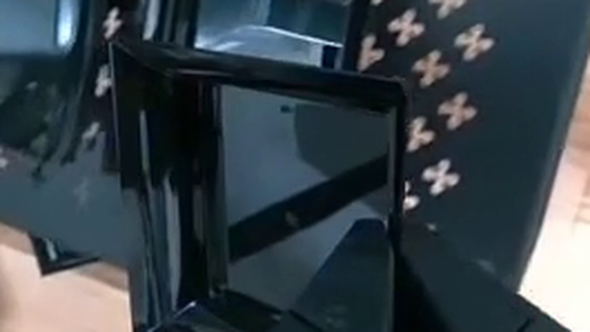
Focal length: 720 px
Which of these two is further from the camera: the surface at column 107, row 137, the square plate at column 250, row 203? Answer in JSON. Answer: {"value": "surface at column 107, row 137"}
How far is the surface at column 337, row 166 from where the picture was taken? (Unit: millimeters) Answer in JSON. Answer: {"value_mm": 128}
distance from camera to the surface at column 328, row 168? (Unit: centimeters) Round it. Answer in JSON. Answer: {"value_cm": 13}
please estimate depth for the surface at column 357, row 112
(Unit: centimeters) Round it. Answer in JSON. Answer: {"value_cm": 12}
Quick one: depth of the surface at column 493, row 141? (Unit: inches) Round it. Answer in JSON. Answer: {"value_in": 6}
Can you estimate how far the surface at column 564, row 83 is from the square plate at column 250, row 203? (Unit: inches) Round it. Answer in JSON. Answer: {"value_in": 3}
